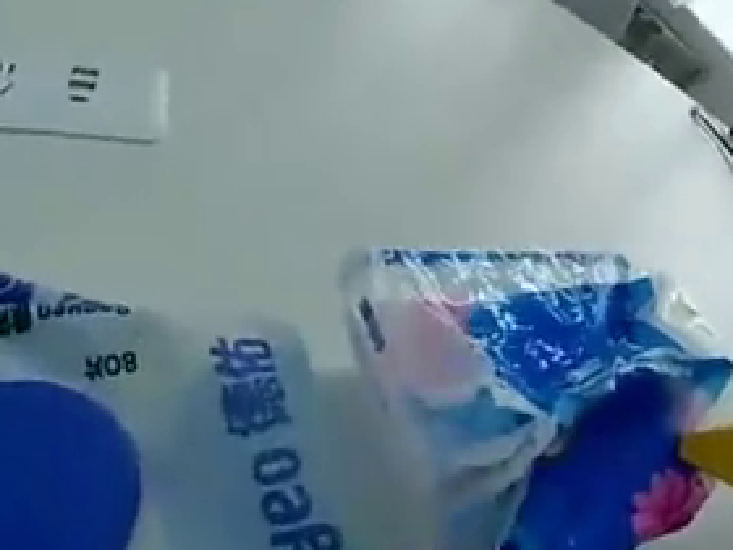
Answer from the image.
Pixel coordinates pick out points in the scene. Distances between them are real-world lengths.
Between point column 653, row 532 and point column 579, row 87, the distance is 53.5 centimeters.
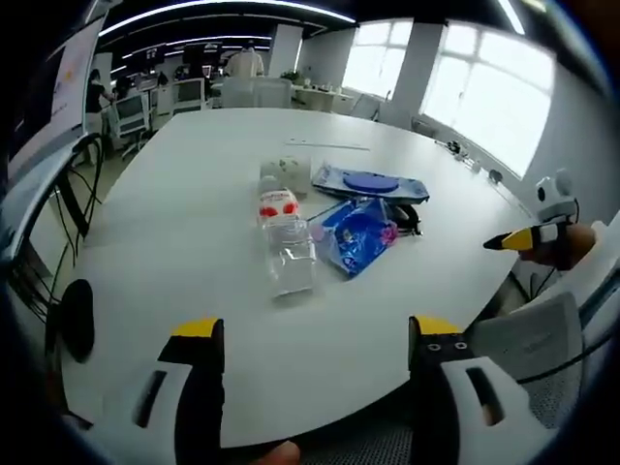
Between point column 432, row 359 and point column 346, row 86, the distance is 487.2 centimeters.
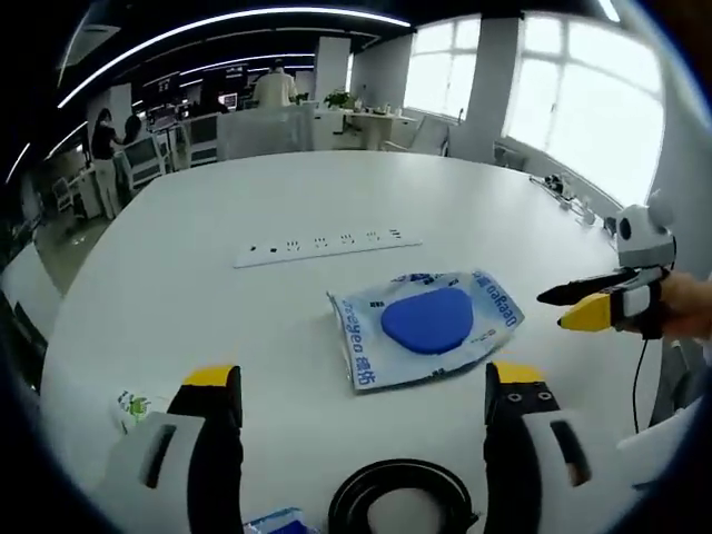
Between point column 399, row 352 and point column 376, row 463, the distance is 11.1 centimeters.
